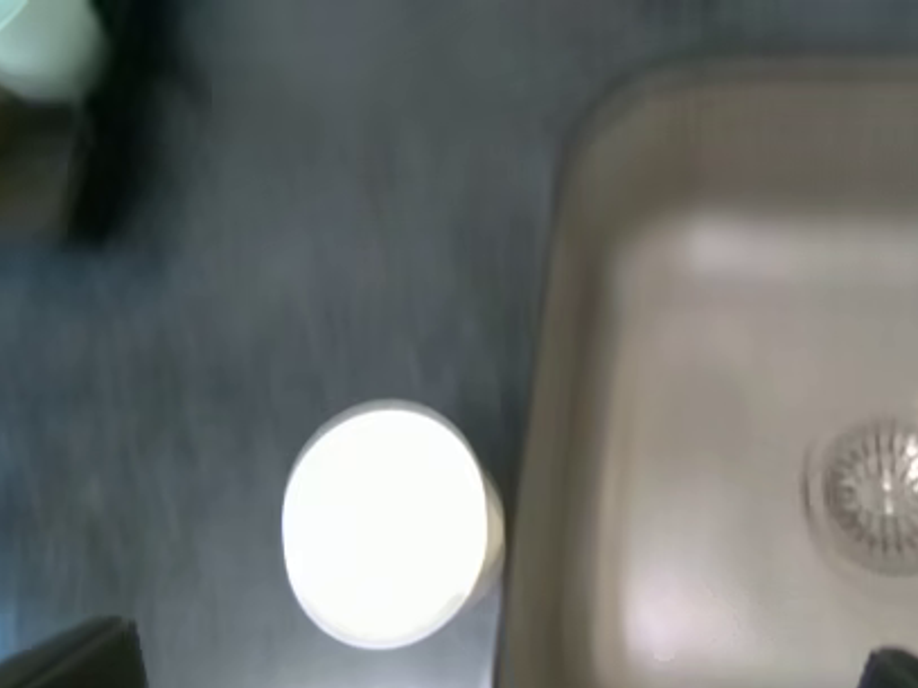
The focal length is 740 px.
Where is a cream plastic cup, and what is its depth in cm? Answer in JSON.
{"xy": [393, 522], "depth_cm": 26.4}
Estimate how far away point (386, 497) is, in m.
0.27
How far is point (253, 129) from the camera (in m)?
0.41
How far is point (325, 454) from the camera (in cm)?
27.3
